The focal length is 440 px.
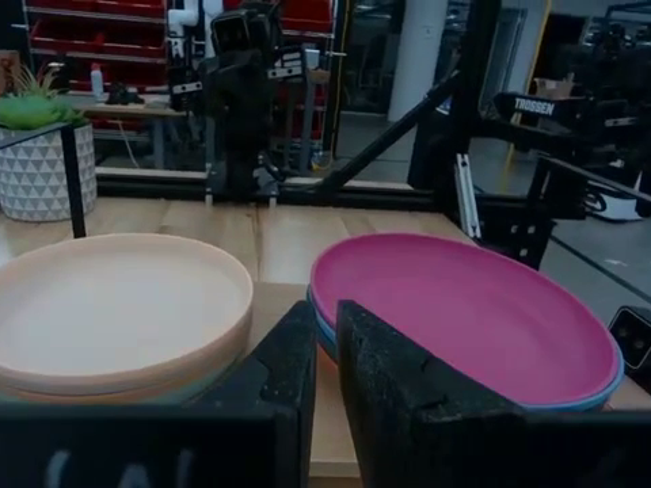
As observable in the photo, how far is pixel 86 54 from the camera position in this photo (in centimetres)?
326.6

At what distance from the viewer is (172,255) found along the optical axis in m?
0.358

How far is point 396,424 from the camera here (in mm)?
67

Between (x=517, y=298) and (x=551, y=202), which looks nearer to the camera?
(x=517, y=298)

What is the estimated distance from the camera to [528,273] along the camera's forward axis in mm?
368

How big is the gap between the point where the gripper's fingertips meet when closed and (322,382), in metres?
0.195

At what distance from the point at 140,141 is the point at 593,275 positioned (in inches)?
123.37

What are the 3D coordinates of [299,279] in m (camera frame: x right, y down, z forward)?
(-0.032, 0.042, 0.516)

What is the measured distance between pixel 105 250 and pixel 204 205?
386 millimetres

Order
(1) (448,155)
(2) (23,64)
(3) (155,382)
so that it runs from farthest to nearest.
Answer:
(2) (23,64) → (1) (448,155) → (3) (155,382)

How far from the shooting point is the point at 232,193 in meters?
0.744

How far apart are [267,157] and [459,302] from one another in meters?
0.505

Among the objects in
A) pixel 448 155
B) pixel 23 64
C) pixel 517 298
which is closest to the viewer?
pixel 517 298

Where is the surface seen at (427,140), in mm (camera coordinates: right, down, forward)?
(198, -203, 879)

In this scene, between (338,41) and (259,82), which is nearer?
(259,82)

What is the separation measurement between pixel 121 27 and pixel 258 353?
13.027 ft

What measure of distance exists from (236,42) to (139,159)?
10.013ft

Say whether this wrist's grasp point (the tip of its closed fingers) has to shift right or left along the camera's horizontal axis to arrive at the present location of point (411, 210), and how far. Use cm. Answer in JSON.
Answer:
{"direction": "right", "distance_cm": 15.8}

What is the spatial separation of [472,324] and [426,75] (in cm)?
425.8

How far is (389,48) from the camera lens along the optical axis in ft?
13.725

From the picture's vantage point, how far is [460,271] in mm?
385

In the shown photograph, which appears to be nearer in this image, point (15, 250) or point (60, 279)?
point (60, 279)

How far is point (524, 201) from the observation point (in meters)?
0.912

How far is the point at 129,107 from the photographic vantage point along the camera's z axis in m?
2.842

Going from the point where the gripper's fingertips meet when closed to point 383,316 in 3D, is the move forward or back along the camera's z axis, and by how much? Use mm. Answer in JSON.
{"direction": "forward", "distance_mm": 212}

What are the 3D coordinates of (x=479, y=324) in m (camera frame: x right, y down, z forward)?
(0.113, 0.060, 0.333)

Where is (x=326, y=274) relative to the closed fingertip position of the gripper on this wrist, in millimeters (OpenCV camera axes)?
(-2, 3, 221)
